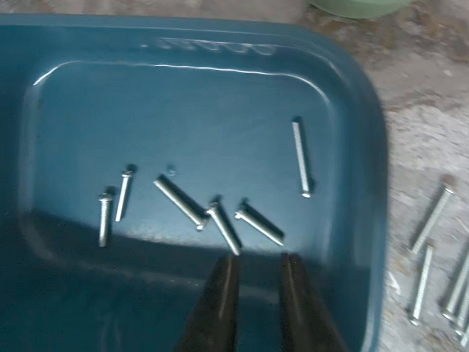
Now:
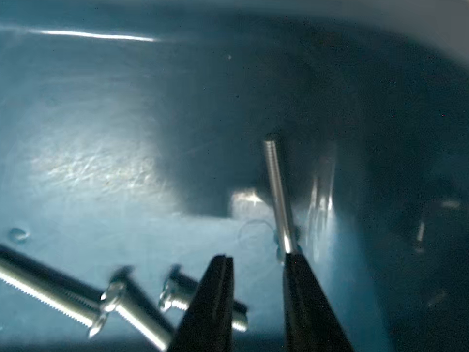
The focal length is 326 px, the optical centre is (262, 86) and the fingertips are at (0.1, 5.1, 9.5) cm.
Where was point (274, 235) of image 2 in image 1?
[299, 183]
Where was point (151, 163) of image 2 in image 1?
[236, 135]
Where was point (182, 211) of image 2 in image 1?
[250, 164]
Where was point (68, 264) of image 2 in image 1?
[191, 190]
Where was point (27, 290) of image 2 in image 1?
[172, 198]
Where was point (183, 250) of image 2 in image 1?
[249, 187]
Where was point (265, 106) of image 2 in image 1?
[293, 106]
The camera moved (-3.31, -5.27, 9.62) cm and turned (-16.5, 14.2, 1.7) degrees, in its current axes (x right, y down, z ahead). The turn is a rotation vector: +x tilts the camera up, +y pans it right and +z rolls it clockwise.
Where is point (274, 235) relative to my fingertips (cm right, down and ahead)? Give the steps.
Match in image 1: (299, 183)
Lens distortion: small
Without the rotation = (299, 183) rotated by (16.5, -14.2, -1.7) degrees = (219, 86)
Parallax in y = 86 − 235 = -149 px
Pixels from centre = 86 − 86 = 0 px
Depth = (focal length × move down − pixels from centre × move ahead) / parallax = (326 × (-5.27) − 0 × 9.62) / (-149) = (-1718.02 − 0) / (-149) = -1718.02 / (-149) = 11.5 cm
Right of the camera ≈ 0.4 cm
Down from the camera ≈ 4.9 cm
Offset = (right, down, depth) − fingertips = (0.4, 4.9, 11.5) − (0.1, 5.1, 9.5) = (0.3, -0.2, 2.0) cm
Is that point where the fingertips would close? no
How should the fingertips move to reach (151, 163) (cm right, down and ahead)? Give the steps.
Match in image 1: (236, 135)
Lens distortion: small
Without the rotation = (236, 135) rotated by (16.5, -14.2, -1.7) degrees = (151, 42)
Parallax in y = 42 − 163 = -121 px
Pixels from centre = 42 − 86 = -44 px
Depth = (focal length × move down − pixels from centre × move ahead) / parallax = (326 × (-5.27) − (-44) × 9.62) / (-121) = (-1718.02 − (-423.28)) / (-121) = -1294.74 / (-121) = 10.7 cm
Right of the camera = (x − centre x) × depth / focal length = (151 − 262) × 10.7 / 326 = -3.6 cm
Down from the camera = (y − centre y) × depth / focal length = (163 − 86) × 10.7 / 326 = 2.5 cm
Offset = (right, down, depth) − fingertips = (-3.6, 2.5, 10.7) − (0.1, 5.1, 9.5) = (-3.7, -2.6, 1.2) cm
Is that point where the fingertips would close? no
